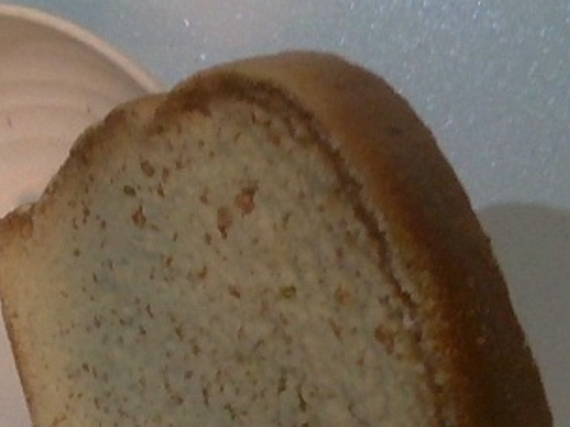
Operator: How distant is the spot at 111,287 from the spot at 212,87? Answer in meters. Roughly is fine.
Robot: 0.05 m
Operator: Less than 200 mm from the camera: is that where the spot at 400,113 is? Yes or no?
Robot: yes
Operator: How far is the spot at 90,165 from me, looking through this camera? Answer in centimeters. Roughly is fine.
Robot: 14 cm
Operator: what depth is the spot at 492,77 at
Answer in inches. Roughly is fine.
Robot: 6 in
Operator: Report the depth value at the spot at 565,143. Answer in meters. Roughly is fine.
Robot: 0.15 m
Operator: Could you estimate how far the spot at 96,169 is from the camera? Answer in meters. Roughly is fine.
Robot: 0.14 m
